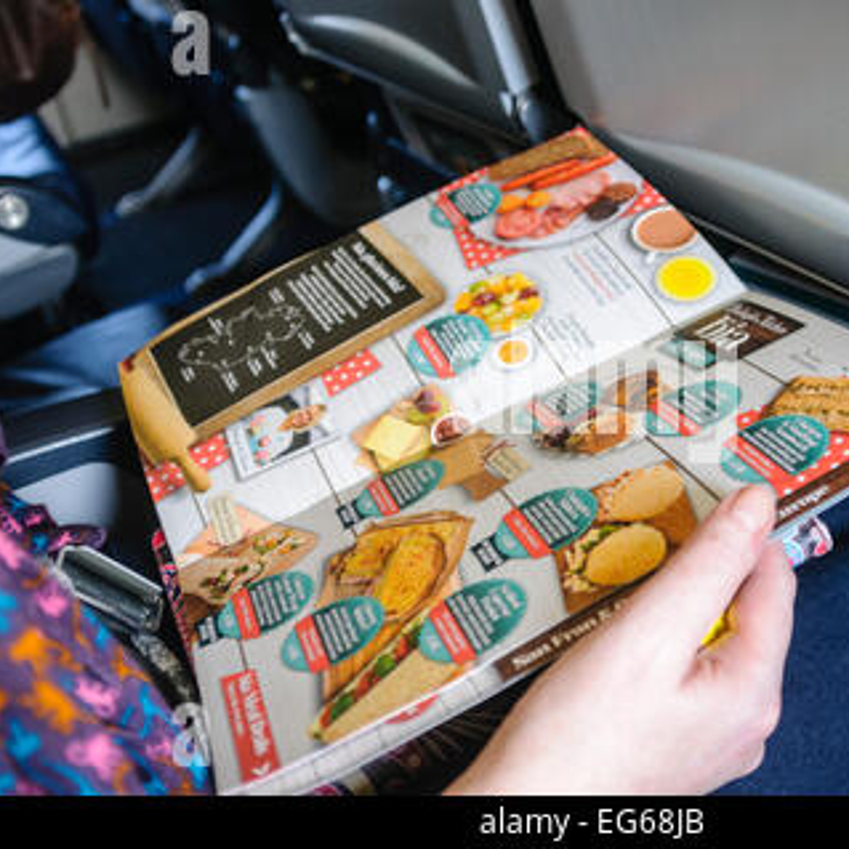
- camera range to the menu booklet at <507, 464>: 499 mm.
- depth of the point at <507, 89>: 651 mm.
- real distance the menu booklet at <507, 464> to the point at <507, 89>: 236 mm.
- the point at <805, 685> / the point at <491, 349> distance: 183 mm.
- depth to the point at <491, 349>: 541 mm.
